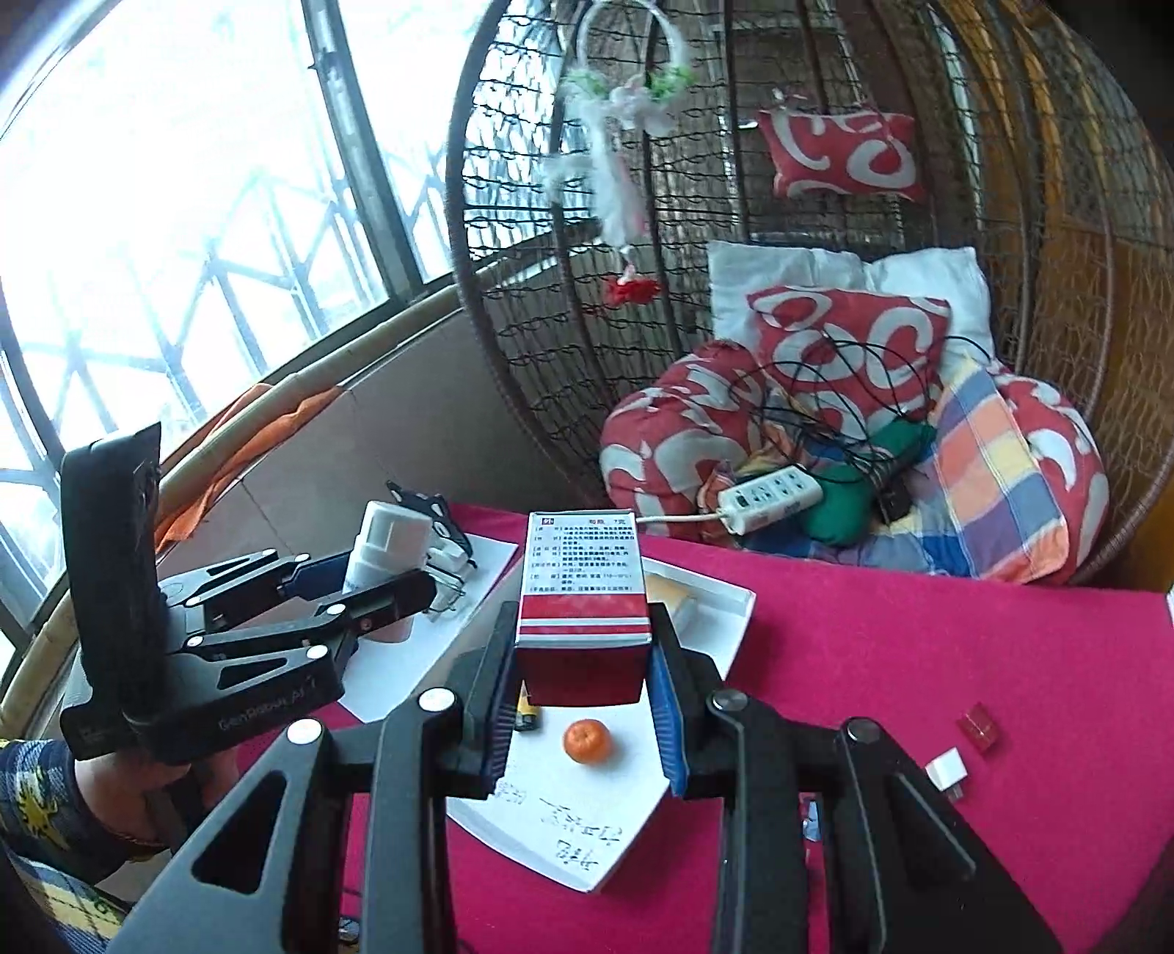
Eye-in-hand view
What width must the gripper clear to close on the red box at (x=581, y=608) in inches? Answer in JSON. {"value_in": 1.2}
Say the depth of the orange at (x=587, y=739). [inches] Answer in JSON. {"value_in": 13.1}
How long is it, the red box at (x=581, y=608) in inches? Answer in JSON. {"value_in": 2.2}
